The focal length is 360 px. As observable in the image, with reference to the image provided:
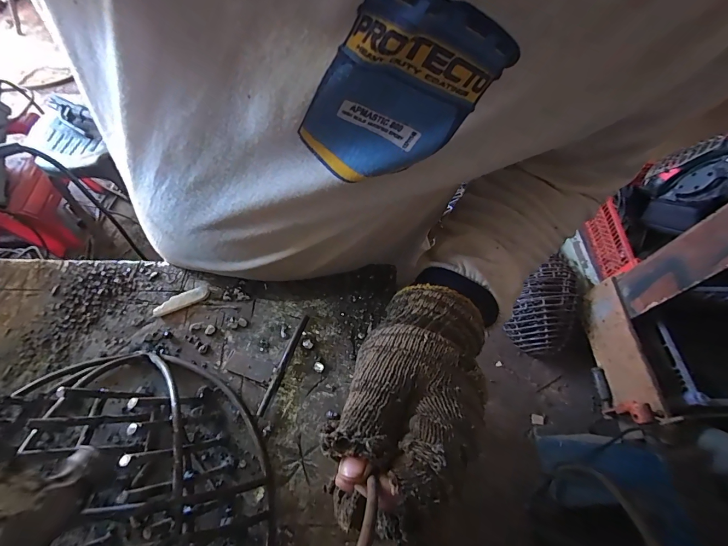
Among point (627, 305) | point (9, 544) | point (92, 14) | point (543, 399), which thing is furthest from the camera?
point (543, 399)

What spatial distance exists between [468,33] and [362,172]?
81mm

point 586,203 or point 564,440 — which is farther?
point 564,440

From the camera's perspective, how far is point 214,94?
7.36 inches

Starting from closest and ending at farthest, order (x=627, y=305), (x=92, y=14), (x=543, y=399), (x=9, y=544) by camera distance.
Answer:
(x=9, y=544) < (x=92, y=14) < (x=627, y=305) < (x=543, y=399)

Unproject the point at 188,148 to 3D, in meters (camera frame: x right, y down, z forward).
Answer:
(-0.105, -0.074, 0.215)

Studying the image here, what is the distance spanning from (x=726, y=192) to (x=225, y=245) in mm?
1199

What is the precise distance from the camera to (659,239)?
1089 millimetres

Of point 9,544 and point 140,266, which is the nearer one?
point 9,544

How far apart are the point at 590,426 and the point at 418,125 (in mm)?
1303

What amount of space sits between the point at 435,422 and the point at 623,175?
0.230 metres

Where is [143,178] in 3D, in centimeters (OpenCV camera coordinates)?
(-15.0, -6.4, 24.5)

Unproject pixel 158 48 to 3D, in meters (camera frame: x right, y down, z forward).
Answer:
(-0.097, -0.106, 0.170)

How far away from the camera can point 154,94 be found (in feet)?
0.626

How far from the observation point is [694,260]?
797 mm

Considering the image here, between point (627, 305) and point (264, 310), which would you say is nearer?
point (264, 310)

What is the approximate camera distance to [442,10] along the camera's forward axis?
136 millimetres

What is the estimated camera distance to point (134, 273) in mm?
334

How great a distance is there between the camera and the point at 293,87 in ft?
0.563

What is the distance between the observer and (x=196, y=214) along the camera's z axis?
245mm

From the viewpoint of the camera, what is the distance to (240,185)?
0.228 m

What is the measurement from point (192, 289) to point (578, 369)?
1.207 meters

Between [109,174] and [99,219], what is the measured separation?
1.696ft
